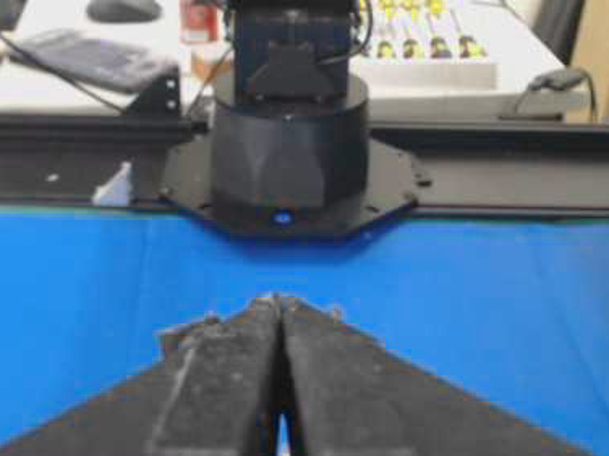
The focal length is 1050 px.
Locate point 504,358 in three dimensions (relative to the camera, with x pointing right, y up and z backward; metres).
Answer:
(0.125, -0.081, -0.658)

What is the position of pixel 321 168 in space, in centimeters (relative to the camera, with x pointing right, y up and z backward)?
(1.3, 4.4, -78.5)

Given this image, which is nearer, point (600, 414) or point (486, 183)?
point (600, 414)

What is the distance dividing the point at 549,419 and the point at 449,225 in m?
0.239

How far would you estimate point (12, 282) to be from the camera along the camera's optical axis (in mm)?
709

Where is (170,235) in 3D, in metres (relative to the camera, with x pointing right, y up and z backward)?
(-0.099, -0.005, -0.779)

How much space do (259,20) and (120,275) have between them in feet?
0.665

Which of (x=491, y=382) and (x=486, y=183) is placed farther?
(x=486, y=183)

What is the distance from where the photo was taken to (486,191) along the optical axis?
881 millimetres

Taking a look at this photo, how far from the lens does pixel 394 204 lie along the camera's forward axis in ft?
2.658

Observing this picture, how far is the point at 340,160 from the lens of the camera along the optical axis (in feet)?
2.602

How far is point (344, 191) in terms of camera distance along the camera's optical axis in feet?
2.652

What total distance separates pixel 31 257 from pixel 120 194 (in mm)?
110

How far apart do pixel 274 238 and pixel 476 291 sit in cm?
15.3

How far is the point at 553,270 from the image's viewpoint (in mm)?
761

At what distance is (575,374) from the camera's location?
25.49 inches

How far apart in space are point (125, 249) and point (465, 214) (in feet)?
0.874

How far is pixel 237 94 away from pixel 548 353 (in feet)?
0.970

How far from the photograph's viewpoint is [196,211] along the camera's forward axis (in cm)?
79.2

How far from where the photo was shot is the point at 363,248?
2.543 ft
